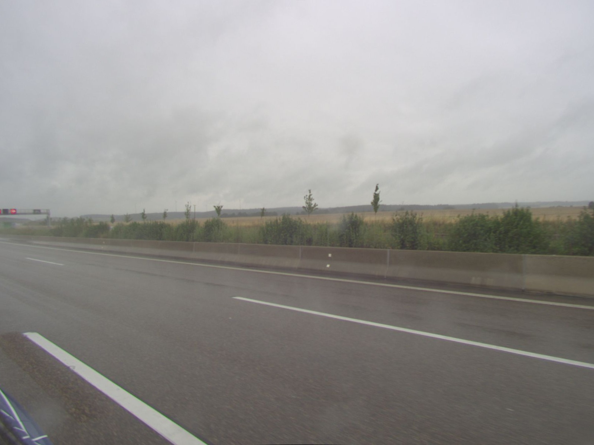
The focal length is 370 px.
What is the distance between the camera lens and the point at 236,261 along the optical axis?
15.5m

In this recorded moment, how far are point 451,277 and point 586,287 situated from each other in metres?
2.77

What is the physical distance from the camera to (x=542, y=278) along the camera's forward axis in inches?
323

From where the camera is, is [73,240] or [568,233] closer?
[568,233]

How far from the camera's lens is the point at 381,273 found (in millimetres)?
10795

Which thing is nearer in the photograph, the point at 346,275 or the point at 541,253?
the point at 541,253

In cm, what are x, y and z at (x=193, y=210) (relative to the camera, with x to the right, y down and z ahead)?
(-1764, -202, 6385)

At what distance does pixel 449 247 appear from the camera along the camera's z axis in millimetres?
10406

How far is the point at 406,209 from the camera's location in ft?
37.6

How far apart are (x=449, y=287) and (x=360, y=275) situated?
8.83 feet

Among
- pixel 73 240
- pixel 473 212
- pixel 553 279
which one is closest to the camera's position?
pixel 553 279

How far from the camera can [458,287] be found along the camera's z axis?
930cm

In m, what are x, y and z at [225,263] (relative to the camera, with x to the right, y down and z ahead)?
(-3.05, 1.70, 15.86)

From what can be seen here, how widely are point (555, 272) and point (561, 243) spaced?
2.49 feet

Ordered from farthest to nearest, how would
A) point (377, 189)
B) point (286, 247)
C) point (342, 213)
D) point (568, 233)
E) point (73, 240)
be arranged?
point (377, 189)
point (73, 240)
point (286, 247)
point (342, 213)
point (568, 233)

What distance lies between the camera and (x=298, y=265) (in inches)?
513

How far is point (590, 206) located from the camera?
8.34m

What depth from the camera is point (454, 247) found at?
33.9 ft

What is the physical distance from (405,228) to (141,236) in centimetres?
1703

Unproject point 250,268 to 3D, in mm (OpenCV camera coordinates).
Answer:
(-1845, 1738, 14538)

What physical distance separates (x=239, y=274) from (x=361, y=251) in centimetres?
390

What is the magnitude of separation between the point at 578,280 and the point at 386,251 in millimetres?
4615
